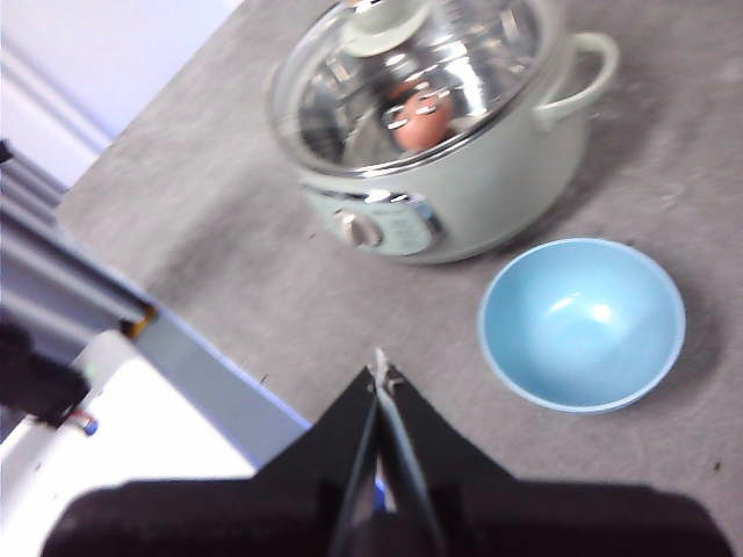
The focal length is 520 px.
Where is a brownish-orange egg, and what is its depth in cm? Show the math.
Position in the image: (426, 124)
Opposite edges: (397, 115), (447, 127)
Size in pixels = sqrt((447 - 397)^2 + (127 - 115)^2) = 51 px
Real size: about 4.4 cm
Distance = focal length * real size / size in pixels = 520 * 4.4 / 51 = 44.9 cm
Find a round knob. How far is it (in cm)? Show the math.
Position in the image: (356, 229)
Opposite edges: (335, 218), (379, 240)
Size in pixels = sqrt((379 - 335)^2 + (240 - 218)^2) = 49 px
Real size: about 3.9 cm
Distance = focal length * real size / size in pixels = 520 * 3.9 / 49 = 41.4 cm
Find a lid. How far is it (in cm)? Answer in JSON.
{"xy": [388, 81], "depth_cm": 50.0}
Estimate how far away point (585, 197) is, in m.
0.436
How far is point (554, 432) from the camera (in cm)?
35.3
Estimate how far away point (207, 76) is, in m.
0.813
